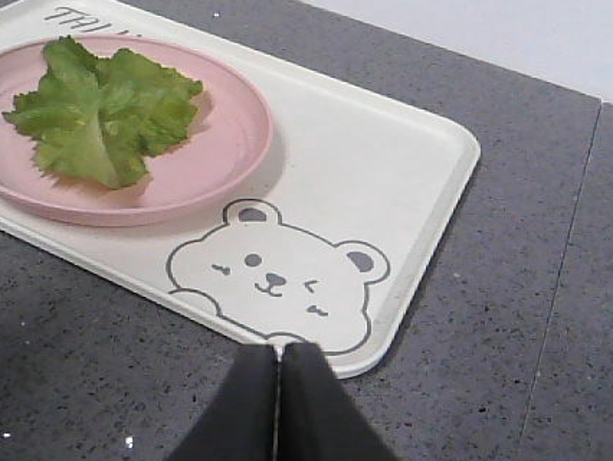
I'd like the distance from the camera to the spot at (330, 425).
3.5 inches
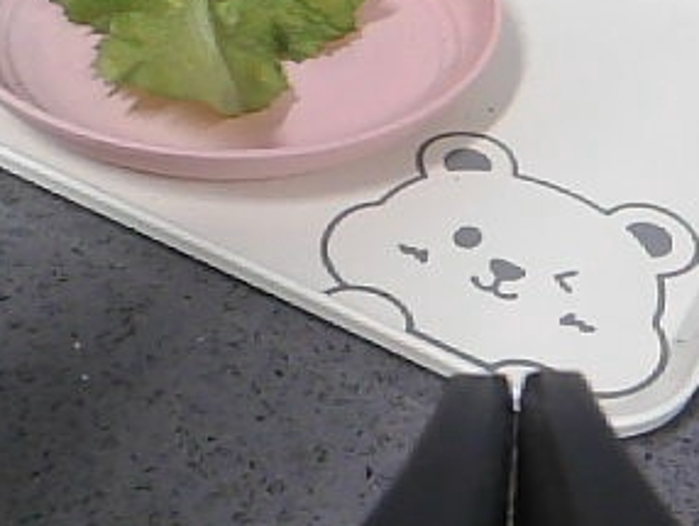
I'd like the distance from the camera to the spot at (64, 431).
13.1 inches
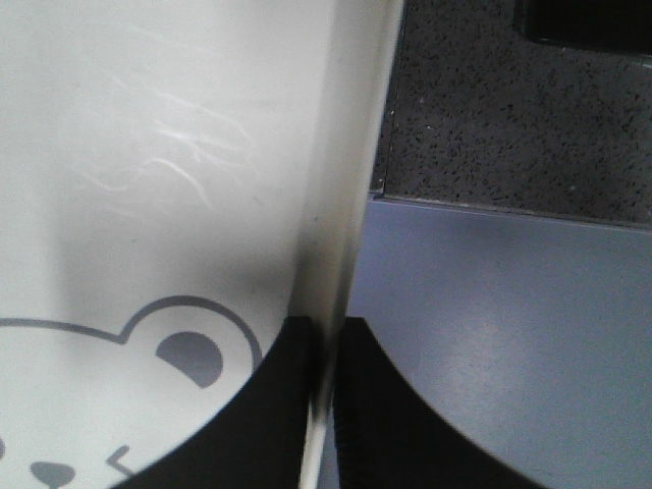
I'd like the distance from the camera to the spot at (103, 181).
5.1 inches
